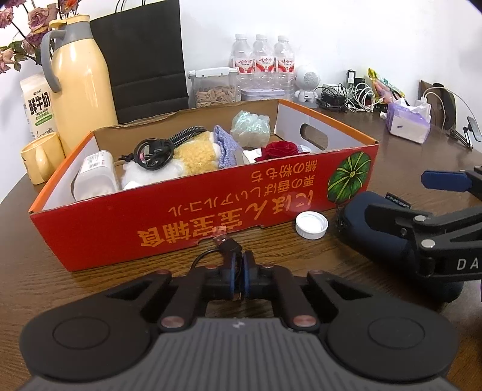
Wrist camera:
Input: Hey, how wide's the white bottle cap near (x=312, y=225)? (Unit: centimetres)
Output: It measures about 3.0 cm.
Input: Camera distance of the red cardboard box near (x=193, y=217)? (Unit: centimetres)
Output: I'd say 16.7 cm.
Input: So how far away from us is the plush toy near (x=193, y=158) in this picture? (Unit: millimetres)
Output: It's 212 mm away.
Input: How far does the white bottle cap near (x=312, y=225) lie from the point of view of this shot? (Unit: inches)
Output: Somewhere near 7.7 in.
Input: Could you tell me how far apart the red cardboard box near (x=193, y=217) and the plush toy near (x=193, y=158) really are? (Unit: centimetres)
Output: Roughly 7.1 cm in a straight line.
